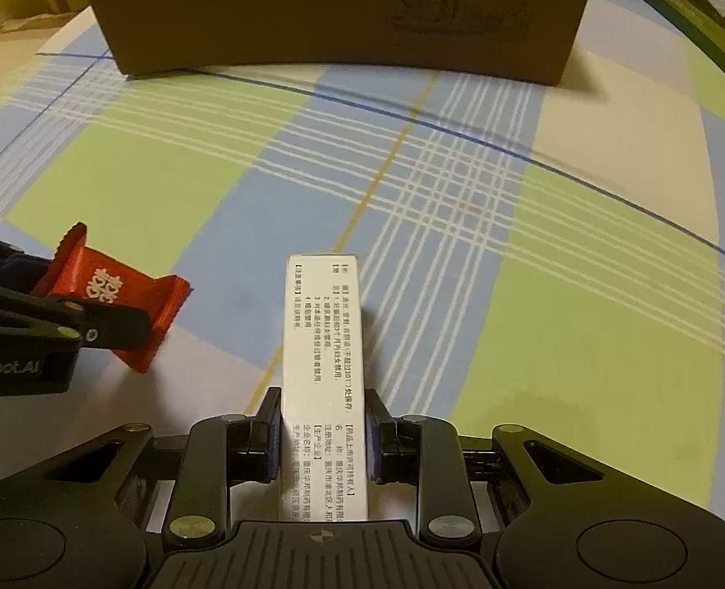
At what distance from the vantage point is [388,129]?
253 millimetres

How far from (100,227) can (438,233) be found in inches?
7.36

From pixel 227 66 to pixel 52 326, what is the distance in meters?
0.260

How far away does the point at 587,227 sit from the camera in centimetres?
22.2

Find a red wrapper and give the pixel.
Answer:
(116,293)

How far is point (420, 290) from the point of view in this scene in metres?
0.202

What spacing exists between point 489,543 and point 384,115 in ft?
0.820

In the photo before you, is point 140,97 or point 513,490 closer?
point 513,490

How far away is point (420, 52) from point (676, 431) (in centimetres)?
27.5

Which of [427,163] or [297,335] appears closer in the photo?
[297,335]

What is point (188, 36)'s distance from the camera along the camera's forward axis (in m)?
0.256

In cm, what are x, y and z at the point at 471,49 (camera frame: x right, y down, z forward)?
(7.7, -16.5, 26.1)

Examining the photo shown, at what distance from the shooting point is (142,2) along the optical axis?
22.5cm

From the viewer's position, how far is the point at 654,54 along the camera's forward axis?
32.3cm

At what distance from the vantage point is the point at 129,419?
0.170 meters

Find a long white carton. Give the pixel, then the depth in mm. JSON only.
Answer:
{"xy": [325, 358], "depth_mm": 127}

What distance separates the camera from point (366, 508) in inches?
4.32

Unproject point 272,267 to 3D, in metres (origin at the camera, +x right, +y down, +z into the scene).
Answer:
(-0.043, -0.013, 0.207)

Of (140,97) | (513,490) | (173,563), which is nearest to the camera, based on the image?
(173,563)
